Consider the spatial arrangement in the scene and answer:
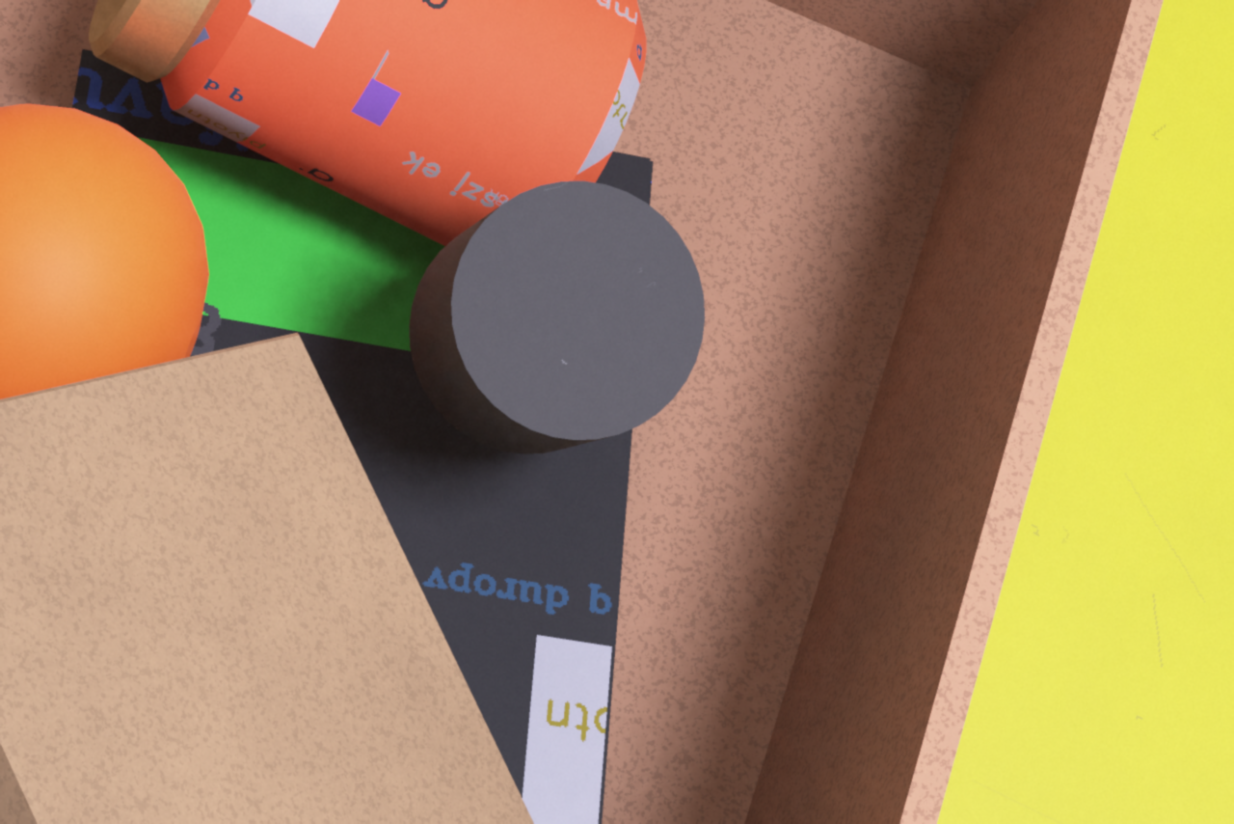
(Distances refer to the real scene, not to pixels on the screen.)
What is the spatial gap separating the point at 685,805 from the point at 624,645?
0.036m

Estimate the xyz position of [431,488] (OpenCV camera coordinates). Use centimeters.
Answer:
(-3.8, 1.6, 57.4)

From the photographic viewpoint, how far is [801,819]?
1.735 feet

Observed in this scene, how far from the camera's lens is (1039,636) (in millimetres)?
614

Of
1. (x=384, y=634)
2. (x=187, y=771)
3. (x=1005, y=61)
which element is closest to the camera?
(x=187, y=771)

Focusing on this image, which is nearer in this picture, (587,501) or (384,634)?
(384,634)

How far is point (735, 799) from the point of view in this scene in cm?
57.9

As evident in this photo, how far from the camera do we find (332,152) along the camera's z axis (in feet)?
1.791

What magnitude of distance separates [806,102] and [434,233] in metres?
0.121

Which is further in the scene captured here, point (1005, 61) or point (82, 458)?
point (1005, 61)

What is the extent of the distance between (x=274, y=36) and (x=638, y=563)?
14.0cm

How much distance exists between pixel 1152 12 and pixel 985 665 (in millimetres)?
152

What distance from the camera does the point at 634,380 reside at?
50.9 centimetres

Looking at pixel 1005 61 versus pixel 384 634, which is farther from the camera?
pixel 1005 61

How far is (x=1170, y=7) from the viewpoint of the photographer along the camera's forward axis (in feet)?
2.260

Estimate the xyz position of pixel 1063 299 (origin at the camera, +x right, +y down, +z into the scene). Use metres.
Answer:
(0.080, -0.020, 0.506)

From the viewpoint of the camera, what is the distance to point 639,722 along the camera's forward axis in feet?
1.903

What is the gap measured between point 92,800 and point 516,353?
0.401ft

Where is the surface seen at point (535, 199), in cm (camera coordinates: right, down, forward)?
(-1.5, -3.8, 50.7)

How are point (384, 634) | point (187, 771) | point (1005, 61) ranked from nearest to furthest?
1. point (187, 771)
2. point (384, 634)
3. point (1005, 61)

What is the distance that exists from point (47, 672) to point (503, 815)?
0.095 metres

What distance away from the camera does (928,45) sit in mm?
651

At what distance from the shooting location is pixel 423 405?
1.906ft
